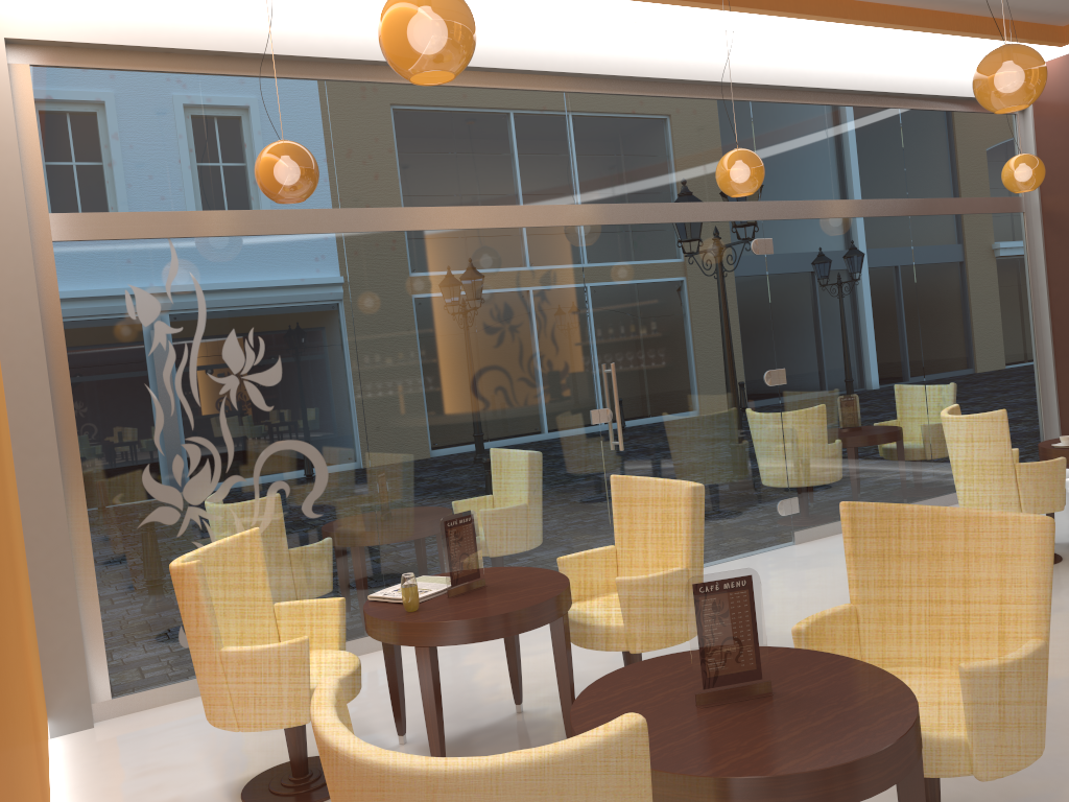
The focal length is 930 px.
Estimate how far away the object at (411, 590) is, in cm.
368.8
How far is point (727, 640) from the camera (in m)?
2.383
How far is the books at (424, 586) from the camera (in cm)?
399.0
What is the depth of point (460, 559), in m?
3.883
